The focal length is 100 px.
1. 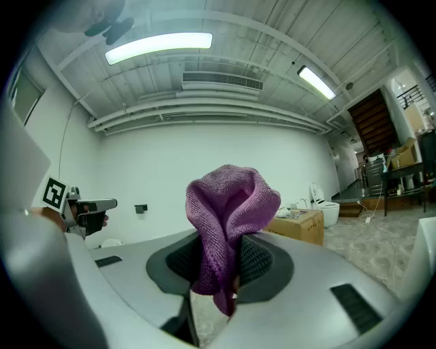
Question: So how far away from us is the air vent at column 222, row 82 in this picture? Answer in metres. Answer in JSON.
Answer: {"answer_m": 1.22}

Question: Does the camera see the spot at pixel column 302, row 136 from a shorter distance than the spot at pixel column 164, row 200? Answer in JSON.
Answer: {"answer": false}

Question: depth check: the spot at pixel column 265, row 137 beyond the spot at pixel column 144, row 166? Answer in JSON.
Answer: {"answer": true}

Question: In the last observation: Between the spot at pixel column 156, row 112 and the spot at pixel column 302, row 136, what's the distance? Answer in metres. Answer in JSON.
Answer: {"answer_m": 3.63}

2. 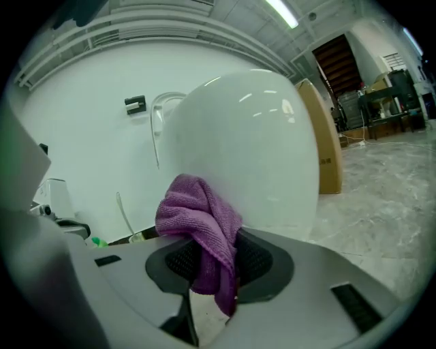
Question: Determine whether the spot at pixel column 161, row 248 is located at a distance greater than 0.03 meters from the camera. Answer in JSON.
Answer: {"answer": true}

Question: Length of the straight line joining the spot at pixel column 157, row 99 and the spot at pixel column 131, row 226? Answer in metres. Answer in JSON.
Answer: {"answer_m": 0.88}

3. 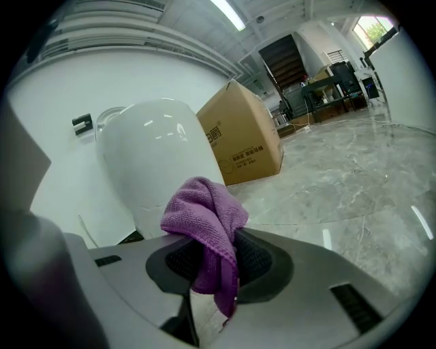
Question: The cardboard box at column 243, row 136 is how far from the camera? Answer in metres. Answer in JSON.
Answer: {"answer_m": 0.62}

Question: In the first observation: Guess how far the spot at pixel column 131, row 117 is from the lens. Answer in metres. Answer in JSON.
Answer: {"answer_m": 1.30}

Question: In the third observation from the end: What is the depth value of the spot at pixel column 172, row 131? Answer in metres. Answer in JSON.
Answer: {"answer_m": 1.76}

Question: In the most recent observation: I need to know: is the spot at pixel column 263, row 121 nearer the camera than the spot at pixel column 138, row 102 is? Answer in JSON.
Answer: {"answer": true}

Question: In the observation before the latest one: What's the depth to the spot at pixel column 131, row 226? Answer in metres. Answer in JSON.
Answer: {"answer_m": 0.57}

